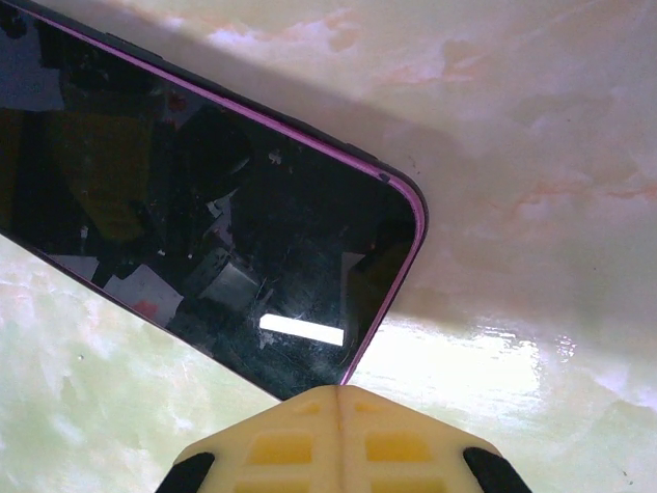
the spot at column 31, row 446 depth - 0.18 metres
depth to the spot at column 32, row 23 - 0.11 metres
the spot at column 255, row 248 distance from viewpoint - 0.11 metres
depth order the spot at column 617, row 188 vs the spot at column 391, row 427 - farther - the spot at column 617, row 188
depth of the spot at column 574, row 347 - 0.11 metres
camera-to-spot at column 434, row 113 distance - 0.10 metres
